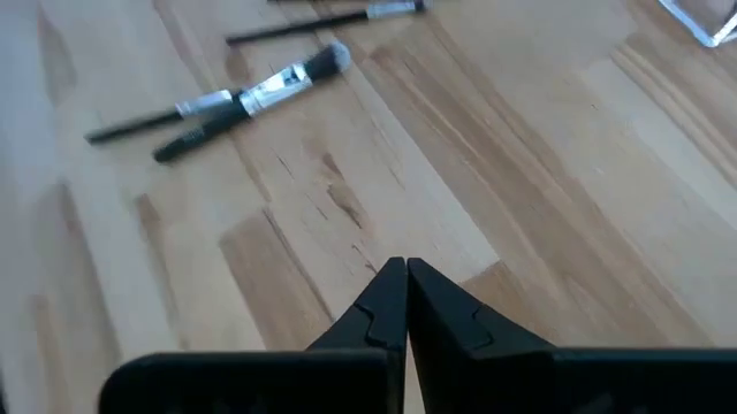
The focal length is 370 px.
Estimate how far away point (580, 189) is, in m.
0.18
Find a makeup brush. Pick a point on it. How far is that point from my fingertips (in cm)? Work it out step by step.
Where the fingertips would meet: pixel (412, 271), depth: about 10.9 cm
Makeup brush: pixel (313, 70), depth: about 22.7 cm
Forward = object depth - fingertip depth = 22.7 - 10.9 = 11.8 cm
Right of the fingertips: about -4.9 cm
Down from the fingertips: about -10.2 cm
Distance = sqrt(forward^2 + right^2 + down^2) = sqrt(11.8^2 + (-4.9)^2 + (-10.2)^2) = 16.3 cm
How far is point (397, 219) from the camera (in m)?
0.20
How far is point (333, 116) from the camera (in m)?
0.23
